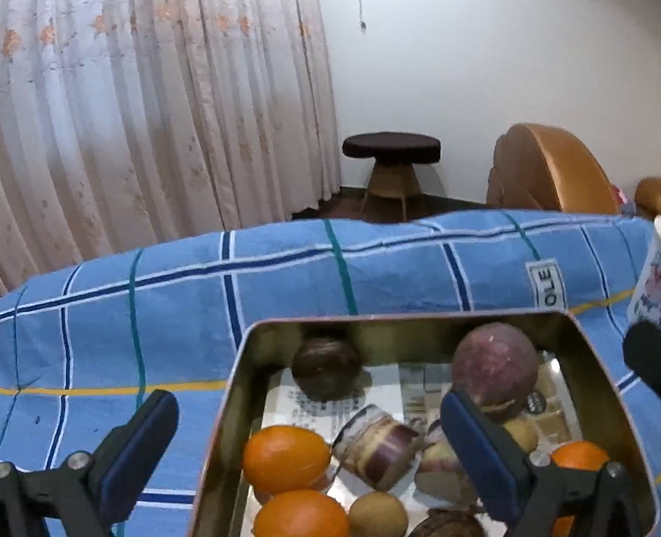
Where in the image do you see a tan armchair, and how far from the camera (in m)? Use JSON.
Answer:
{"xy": [550, 166], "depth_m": 0.879}

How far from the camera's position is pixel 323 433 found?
0.155m

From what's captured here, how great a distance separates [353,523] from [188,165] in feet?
4.096

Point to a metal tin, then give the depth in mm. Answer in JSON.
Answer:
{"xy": [219, 430], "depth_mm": 114}

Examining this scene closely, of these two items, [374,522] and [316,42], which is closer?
[374,522]

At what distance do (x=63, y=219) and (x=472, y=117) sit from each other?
2.362 m

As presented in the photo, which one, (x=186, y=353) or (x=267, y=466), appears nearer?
(x=267, y=466)

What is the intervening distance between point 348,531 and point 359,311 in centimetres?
13.1

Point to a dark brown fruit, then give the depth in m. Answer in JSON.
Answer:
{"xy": [326, 375], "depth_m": 0.160}

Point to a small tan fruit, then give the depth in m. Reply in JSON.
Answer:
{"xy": [378, 523], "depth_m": 0.095}

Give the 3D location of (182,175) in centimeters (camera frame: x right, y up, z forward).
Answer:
(-56.6, 37.5, 110.1)

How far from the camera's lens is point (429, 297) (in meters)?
0.200

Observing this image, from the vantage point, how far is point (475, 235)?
0.221 meters

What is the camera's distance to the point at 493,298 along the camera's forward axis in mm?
200

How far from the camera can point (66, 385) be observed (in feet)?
0.570

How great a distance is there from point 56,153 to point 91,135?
0.155 metres

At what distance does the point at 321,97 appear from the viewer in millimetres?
1995

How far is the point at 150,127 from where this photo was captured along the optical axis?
944 mm

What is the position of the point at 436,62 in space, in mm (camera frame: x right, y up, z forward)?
(758, 1451, 1786)

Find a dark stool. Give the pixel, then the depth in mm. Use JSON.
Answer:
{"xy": [390, 148], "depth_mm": 1686}

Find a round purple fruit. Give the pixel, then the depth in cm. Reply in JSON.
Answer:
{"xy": [494, 365], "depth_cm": 13.6}

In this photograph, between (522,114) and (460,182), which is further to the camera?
(460,182)

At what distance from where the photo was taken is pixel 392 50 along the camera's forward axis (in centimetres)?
184.0
